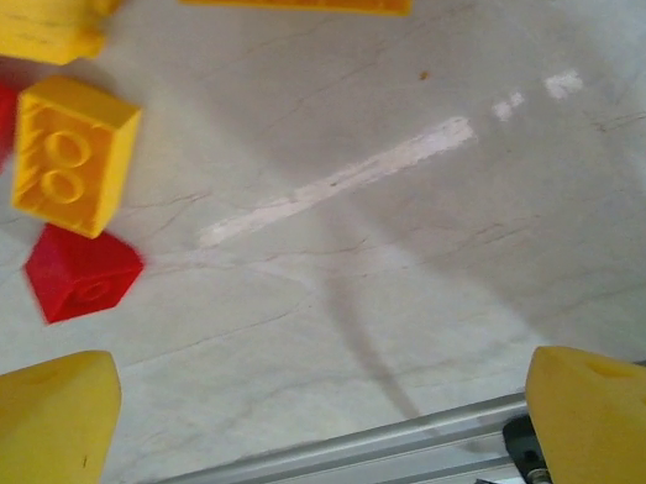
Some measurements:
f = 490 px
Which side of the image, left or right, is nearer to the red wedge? Left.
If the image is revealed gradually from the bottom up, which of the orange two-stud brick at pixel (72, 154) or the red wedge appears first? The red wedge.
